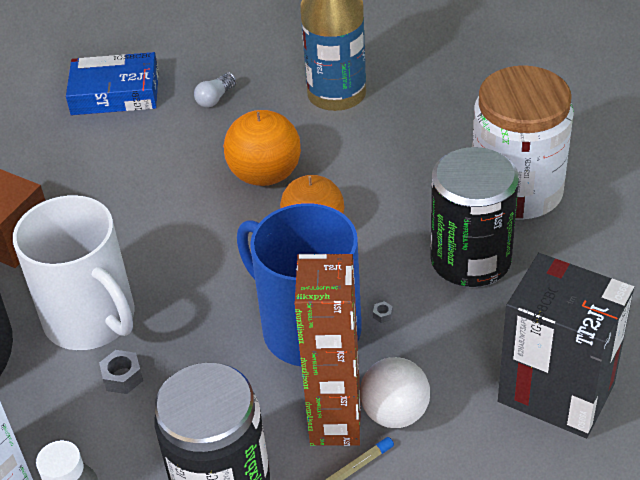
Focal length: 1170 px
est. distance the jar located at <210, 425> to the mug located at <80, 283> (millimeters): 209
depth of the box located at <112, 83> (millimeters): 1255
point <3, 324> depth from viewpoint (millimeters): 1017
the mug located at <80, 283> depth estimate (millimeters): 976
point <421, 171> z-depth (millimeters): 1172
